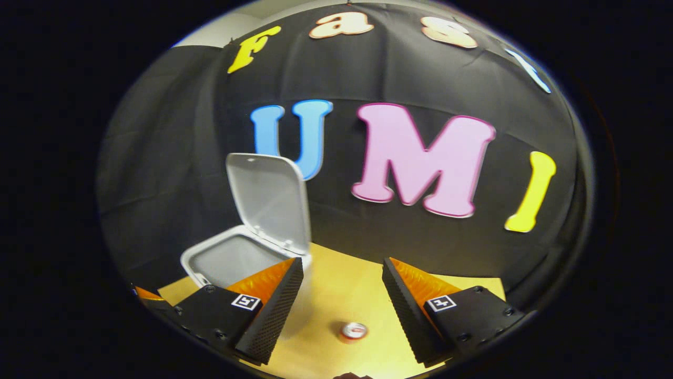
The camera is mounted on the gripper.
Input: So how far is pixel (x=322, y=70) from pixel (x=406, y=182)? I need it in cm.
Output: My estimate is 47.2 cm.
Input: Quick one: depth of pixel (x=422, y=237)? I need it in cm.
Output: It's about 47.5 cm away.
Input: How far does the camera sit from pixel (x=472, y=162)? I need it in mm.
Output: That's 324 mm.
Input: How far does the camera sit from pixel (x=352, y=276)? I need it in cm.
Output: The camera is 53.8 cm from pixel (x=352, y=276).
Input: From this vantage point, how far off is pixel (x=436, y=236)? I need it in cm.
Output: It's roughly 45.2 cm from the lens.
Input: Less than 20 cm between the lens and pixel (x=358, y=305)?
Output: no
